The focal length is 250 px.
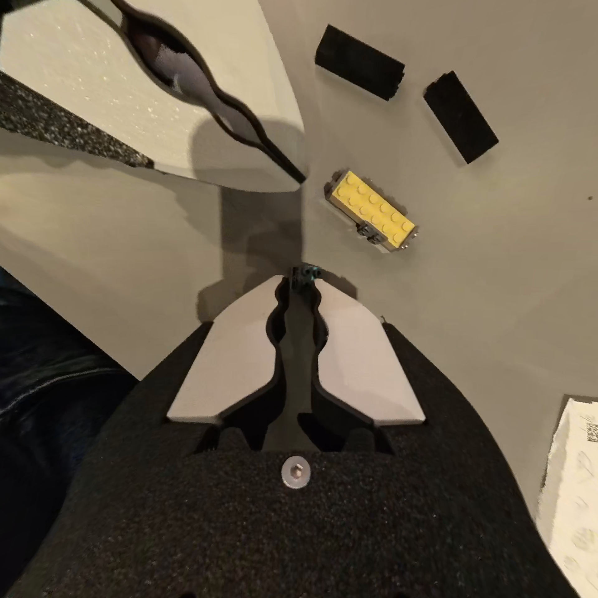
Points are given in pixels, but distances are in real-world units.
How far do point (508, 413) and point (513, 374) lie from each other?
26 millimetres

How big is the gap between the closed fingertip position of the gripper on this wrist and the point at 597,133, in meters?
0.20

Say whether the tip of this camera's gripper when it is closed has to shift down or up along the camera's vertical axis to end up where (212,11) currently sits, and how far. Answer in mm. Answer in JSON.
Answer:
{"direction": "up", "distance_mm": 72}

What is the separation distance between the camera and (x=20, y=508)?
143 mm

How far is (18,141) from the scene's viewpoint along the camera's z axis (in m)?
0.14

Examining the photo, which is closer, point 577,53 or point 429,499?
point 429,499

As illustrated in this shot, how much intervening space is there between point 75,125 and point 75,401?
0.19 metres

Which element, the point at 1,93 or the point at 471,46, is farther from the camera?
the point at 471,46

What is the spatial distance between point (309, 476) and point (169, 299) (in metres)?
0.14

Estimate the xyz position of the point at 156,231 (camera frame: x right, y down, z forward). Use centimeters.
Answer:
(-8.5, -4.0, 14.9)

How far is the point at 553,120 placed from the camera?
0.15 m

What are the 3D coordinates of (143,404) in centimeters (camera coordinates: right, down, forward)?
(-4.1, 2.8, 6.6)

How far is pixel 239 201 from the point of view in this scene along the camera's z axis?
0.15 meters

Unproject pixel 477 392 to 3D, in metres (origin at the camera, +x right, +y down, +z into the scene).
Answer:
(0.115, 0.060, 0.162)

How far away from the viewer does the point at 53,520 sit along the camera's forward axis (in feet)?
0.50

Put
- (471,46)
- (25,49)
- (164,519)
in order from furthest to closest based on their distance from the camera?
(471,46)
(25,49)
(164,519)

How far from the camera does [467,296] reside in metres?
0.16

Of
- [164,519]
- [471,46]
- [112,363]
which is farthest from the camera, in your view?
[112,363]

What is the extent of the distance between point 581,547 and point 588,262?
0.18 m

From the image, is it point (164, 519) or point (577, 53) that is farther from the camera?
point (577, 53)

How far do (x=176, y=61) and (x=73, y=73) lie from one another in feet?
0.32

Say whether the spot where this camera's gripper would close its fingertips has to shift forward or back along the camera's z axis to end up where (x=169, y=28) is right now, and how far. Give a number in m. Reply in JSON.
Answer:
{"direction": "back", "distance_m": 0.070}

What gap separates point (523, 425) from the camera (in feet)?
0.54

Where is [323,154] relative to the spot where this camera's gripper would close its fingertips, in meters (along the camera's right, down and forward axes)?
(0.014, -0.077, 0.006)

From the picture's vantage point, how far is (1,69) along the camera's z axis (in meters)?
0.07

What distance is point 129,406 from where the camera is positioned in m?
0.07

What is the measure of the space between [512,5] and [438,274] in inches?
6.39
